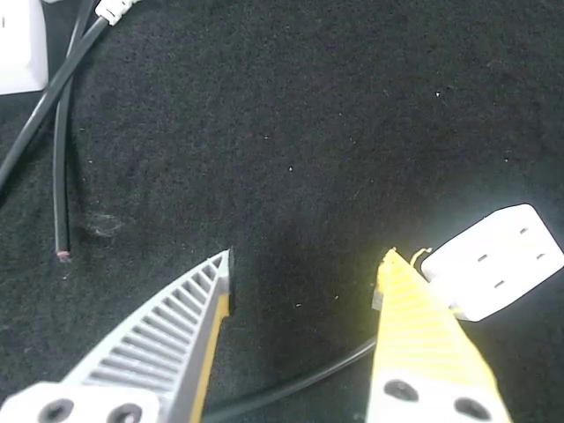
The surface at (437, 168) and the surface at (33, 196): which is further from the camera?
That would be the surface at (437, 168).
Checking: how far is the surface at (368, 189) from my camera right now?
17.9 cm or so.
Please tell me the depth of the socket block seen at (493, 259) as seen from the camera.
That's 15.8 cm.
